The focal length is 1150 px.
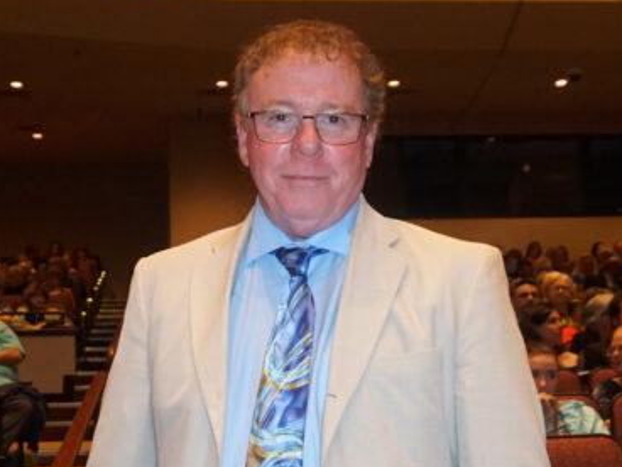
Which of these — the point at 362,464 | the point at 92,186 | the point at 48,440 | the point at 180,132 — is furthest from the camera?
the point at 92,186

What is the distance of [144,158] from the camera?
1928 cm

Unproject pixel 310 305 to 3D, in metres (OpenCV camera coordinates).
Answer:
(0.00, 0.10, 1.55)

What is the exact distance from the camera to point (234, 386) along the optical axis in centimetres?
152

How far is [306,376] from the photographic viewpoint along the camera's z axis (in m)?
1.49

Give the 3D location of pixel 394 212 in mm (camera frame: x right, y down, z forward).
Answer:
(1093, -275, 14979)

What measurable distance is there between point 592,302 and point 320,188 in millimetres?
6056

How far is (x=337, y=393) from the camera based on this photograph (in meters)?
1.43

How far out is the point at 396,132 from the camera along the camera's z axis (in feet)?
49.6

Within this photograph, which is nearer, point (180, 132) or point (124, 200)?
point (180, 132)

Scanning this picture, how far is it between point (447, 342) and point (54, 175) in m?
19.6

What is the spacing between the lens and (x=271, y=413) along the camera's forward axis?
4.87ft

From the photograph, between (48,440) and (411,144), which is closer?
(48,440)

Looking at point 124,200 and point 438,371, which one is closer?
point 438,371

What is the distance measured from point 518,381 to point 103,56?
33.0 ft

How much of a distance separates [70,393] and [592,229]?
854 cm

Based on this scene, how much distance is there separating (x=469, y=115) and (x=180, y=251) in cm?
1362

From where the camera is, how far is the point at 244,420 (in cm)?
150

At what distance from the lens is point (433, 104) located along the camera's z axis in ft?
46.5

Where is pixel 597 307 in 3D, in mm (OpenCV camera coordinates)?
(1811, 465, 7234)

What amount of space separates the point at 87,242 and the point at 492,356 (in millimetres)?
19587

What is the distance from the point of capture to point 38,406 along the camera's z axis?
6.77m

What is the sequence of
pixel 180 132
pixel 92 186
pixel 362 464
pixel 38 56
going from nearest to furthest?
pixel 362 464 → pixel 38 56 → pixel 180 132 → pixel 92 186
